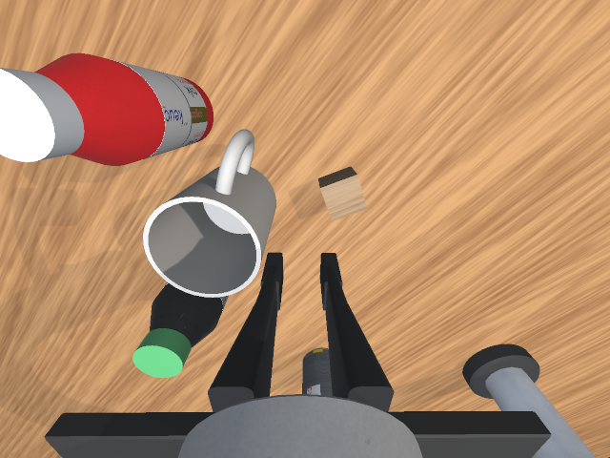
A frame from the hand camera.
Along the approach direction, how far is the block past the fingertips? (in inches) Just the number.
3.1
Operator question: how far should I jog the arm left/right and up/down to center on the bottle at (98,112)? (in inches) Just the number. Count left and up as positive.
(+3.3, +3.2)
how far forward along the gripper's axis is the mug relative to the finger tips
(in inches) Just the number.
3.4
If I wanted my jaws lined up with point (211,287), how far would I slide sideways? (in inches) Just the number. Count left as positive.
+2.6
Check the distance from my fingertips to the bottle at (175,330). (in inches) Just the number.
3.7
